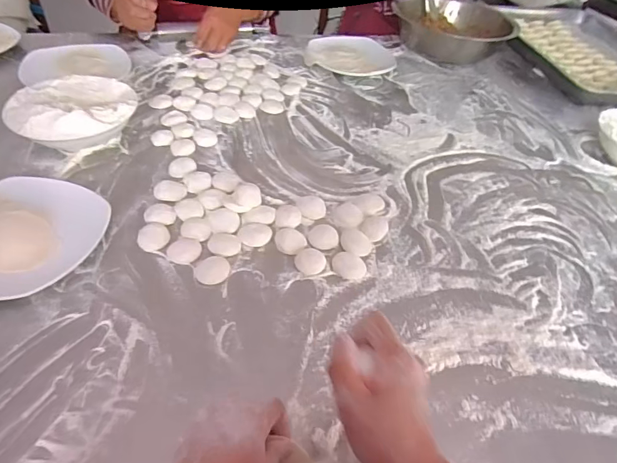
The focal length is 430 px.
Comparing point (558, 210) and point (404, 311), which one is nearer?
point (404, 311)

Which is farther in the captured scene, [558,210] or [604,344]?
[558,210]

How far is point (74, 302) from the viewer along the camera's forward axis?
1.494 ft

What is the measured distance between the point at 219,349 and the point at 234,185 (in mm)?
254

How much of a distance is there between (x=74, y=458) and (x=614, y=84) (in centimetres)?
123.1

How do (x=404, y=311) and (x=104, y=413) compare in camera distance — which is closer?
(x=104, y=413)

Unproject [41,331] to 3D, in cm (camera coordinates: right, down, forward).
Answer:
(-26.6, 10.0, 42.6)

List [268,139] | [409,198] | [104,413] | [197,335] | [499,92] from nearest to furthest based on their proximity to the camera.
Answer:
[104,413] → [197,335] → [409,198] → [268,139] → [499,92]

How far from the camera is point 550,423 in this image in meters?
0.418

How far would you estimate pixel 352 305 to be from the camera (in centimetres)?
48.9

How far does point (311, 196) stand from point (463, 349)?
0.285 meters

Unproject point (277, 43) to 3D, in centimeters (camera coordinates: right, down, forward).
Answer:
(-7.3, -44.3, 100.9)

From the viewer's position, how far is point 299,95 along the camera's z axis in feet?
2.696

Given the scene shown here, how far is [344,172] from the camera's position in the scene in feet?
2.174

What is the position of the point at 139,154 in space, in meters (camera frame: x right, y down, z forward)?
(-0.255, -0.115, 0.643)

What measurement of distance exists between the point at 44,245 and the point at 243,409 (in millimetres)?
335

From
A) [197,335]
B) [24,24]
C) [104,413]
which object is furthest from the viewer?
[24,24]

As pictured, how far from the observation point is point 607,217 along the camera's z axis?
25.97 inches

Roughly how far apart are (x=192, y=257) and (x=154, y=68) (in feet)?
1.680

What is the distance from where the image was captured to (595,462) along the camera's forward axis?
1.305 ft

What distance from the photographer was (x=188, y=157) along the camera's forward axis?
25.34 inches

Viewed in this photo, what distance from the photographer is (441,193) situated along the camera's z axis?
2.141 ft

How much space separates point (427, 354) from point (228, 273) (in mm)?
239
